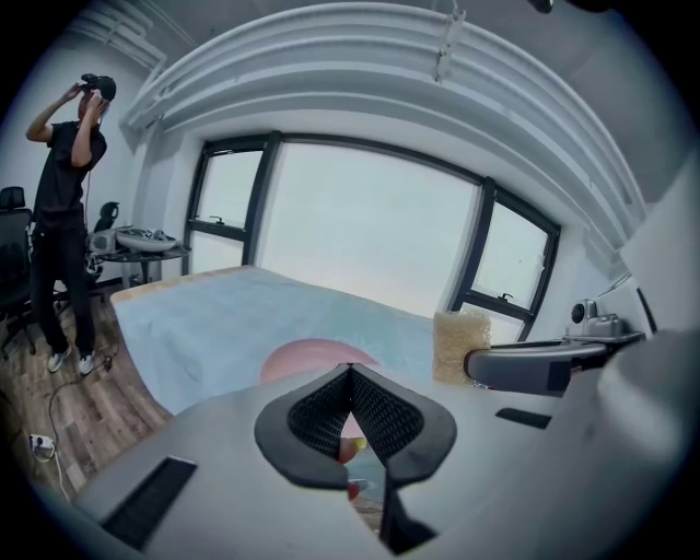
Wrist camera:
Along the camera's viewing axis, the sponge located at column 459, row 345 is twelve centimetres out.
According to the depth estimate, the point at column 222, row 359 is twenty-seven centimetres from the camera.
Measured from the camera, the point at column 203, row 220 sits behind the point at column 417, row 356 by eighty-three centimetres.
